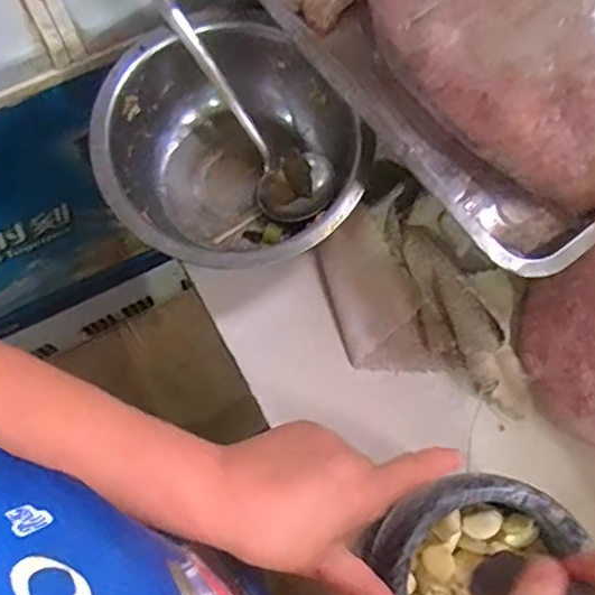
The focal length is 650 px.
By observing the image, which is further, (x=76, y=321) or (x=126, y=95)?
(x=76, y=321)

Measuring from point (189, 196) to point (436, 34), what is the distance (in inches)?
9.97

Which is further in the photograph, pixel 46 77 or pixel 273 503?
pixel 46 77

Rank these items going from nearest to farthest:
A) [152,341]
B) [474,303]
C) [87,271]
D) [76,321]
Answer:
1. [474,303]
2. [87,271]
3. [76,321]
4. [152,341]

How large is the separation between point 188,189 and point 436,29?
253 millimetres

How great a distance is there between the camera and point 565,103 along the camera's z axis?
0.455 m

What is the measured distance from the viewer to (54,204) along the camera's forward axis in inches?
31.71

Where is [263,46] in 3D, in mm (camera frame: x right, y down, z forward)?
(-30, -219, 581)

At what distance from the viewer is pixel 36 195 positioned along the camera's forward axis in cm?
76.3

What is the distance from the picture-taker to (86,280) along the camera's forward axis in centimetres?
107.5

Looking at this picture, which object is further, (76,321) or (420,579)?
(76,321)

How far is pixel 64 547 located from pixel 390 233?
0.438 m

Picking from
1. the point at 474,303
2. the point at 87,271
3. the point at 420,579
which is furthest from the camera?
the point at 87,271

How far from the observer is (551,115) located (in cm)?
46.5

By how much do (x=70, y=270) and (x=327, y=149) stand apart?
58.0 centimetres

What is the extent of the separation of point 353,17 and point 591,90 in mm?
205

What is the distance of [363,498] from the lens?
1.172ft

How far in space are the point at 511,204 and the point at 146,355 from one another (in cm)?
108.7

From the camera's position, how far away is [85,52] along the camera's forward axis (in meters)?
0.598

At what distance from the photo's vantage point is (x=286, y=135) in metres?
0.601

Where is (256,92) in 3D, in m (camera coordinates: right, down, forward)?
(-0.038, -0.183, 0.593)

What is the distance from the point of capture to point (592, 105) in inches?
17.82

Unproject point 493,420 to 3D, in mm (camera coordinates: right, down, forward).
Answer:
(169, 107, 555)
